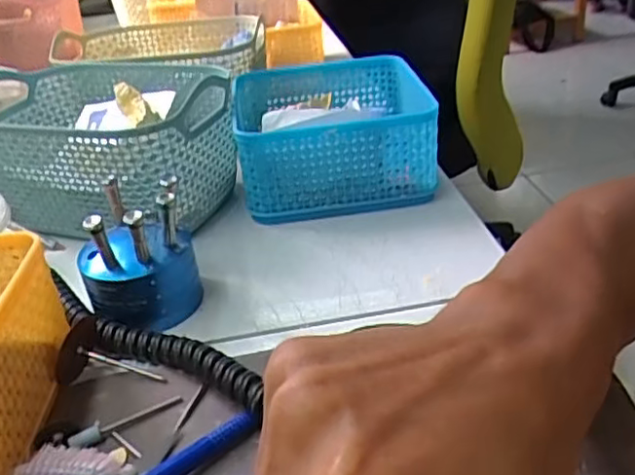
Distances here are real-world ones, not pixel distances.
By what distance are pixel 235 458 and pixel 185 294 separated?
108 millimetres

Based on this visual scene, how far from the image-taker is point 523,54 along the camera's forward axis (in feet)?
8.868

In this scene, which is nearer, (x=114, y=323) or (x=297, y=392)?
(x=297, y=392)

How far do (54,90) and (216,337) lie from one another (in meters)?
0.265

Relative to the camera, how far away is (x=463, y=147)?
1.277m

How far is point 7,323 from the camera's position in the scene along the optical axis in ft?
0.858

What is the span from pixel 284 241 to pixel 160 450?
6.85 inches

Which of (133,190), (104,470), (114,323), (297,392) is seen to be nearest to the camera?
(297,392)

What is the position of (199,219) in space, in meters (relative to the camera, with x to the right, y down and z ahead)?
(-0.076, -0.012, 0.419)

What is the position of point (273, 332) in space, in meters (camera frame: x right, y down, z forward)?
(-0.023, 0.048, 0.333)

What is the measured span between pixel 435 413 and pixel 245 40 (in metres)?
0.400

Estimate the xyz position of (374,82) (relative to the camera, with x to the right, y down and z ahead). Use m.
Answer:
(0.045, -0.122, 0.510)

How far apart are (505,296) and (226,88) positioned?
25.7cm

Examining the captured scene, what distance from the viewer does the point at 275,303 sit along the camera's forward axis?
13.80 inches

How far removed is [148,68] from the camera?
0.471 meters

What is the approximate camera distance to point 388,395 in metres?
0.159

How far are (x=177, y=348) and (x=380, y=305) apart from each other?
106mm

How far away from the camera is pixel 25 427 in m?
0.265

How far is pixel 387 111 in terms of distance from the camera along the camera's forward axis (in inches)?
20.31

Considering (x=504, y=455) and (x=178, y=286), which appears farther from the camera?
(x=178, y=286)

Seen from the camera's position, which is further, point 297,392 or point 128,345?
point 128,345

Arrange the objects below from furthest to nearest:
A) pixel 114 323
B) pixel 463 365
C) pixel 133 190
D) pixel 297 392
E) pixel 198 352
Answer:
1. pixel 133 190
2. pixel 114 323
3. pixel 198 352
4. pixel 463 365
5. pixel 297 392

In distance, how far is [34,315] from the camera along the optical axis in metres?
0.285
